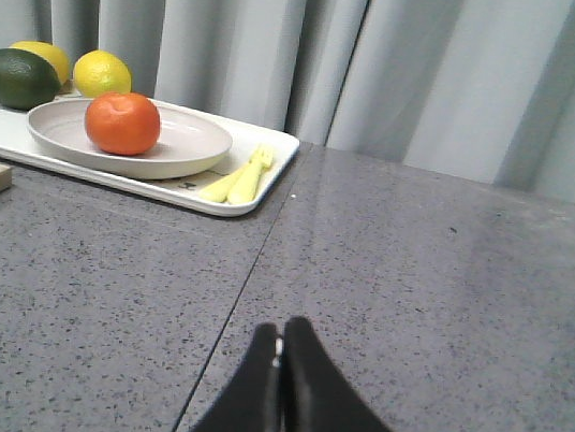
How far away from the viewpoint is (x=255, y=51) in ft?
2.215

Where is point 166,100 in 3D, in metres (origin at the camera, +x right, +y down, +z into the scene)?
(-0.164, -0.156, 0.713)

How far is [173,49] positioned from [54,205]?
342 millimetres

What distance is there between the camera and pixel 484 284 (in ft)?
1.378

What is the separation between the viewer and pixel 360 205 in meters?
0.529

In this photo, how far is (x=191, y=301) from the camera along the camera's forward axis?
325 millimetres

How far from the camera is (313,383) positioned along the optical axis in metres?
0.086

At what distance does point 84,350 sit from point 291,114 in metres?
0.502

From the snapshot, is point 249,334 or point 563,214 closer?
point 249,334

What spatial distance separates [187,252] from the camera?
14.98 inches

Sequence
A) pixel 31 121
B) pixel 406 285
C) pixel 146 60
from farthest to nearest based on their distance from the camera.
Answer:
pixel 146 60 → pixel 31 121 → pixel 406 285

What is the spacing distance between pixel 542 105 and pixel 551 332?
0.365 m

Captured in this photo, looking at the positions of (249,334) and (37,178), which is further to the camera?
(37,178)

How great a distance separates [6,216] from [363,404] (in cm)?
37.0

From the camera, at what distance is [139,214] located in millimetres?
422

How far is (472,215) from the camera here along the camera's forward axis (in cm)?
56.1

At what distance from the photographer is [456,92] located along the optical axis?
664 mm

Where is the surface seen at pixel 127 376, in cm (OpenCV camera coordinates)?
(-7.9, 7.9, 25.9)

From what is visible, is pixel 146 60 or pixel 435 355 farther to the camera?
pixel 146 60

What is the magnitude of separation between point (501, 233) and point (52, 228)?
1.342 ft

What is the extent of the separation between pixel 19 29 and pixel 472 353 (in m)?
0.717

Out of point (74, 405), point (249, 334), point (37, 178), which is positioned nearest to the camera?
point (74, 405)

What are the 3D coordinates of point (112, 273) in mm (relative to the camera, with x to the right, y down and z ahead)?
(-113, 37, 338)
